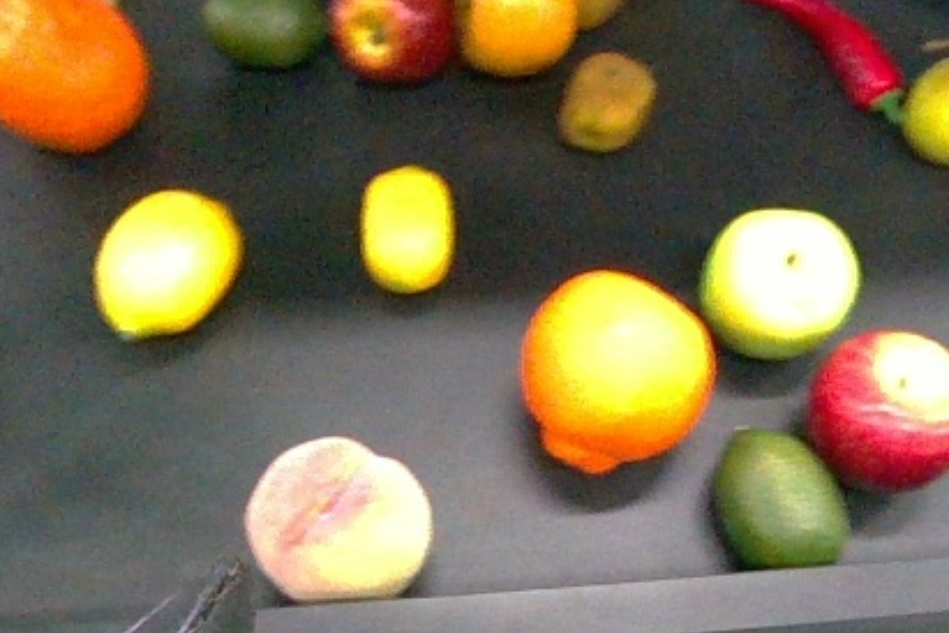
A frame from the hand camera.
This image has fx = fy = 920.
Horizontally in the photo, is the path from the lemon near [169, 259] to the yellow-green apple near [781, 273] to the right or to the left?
right

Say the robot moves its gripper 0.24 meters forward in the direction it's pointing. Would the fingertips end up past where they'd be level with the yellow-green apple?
no

